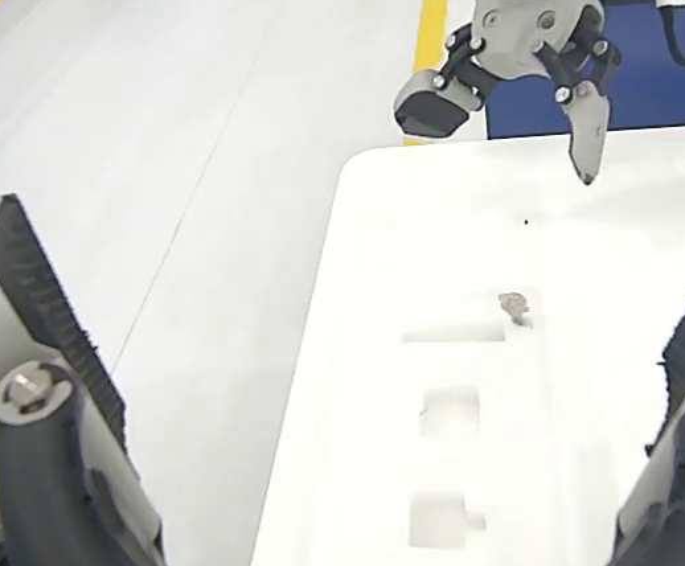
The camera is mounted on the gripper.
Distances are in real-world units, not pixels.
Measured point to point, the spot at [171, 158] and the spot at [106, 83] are 67 centimeters apart.
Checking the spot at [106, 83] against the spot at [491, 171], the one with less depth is the spot at [491, 171].
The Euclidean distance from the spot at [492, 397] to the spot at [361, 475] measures 13 centimeters.
